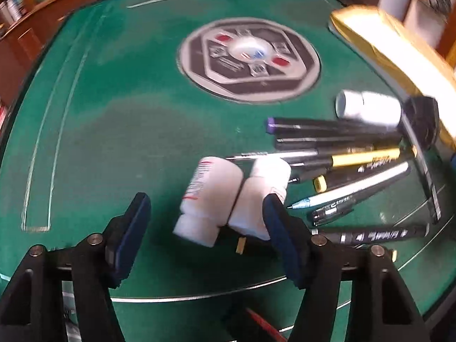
The longest measurement of the white container at (209,195) is around 6 centimetres.
Measured across, the white container at (209,195) comes to 3 centimetres.
The depth of the white container at (209,195) is 14 centimetres.
